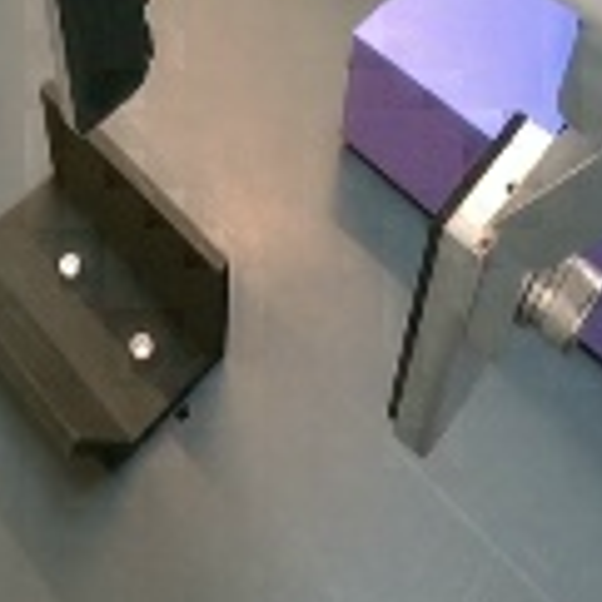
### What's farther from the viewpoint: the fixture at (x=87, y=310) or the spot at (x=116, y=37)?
the fixture at (x=87, y=310)

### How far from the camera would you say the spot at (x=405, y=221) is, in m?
about 0.407 m

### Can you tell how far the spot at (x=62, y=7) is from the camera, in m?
about 0.162 m

